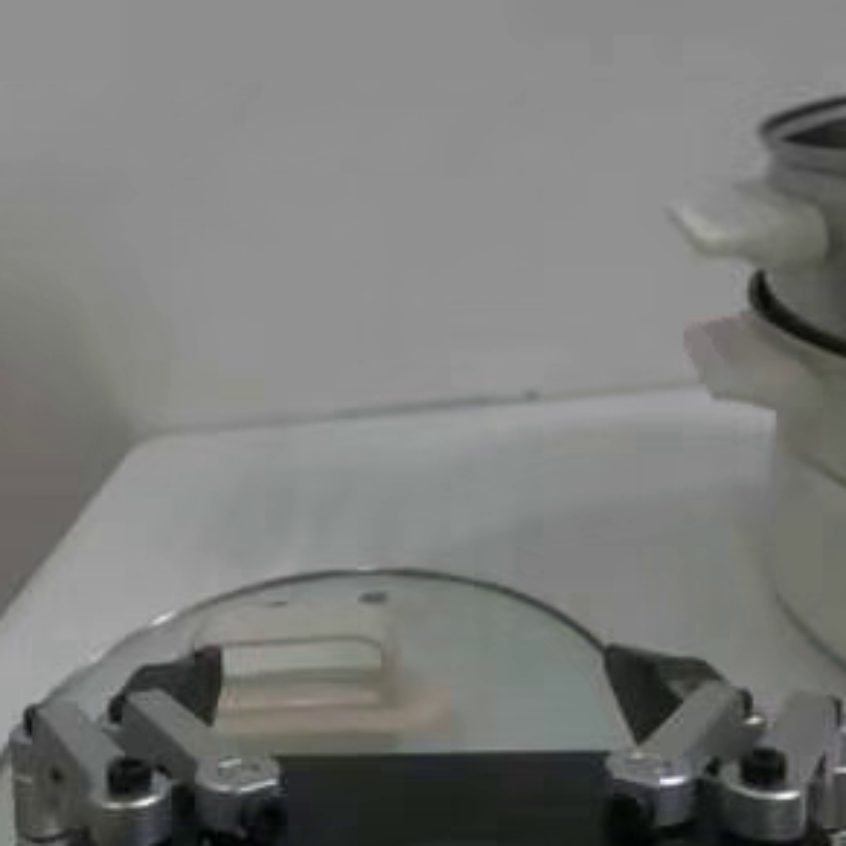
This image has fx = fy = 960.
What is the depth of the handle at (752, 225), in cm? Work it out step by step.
Physical span ~ 5.5 cm
Endpoints: (678, 225), (827, 225)
Span in the image = 827 - 678 = 149 px
Distance = focal length * physical span / span in the image = 960 * 5.5 / 149 = 35.4 cm
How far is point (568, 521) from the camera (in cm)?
56.3
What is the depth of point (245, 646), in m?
0.38
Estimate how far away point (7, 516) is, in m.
0.84
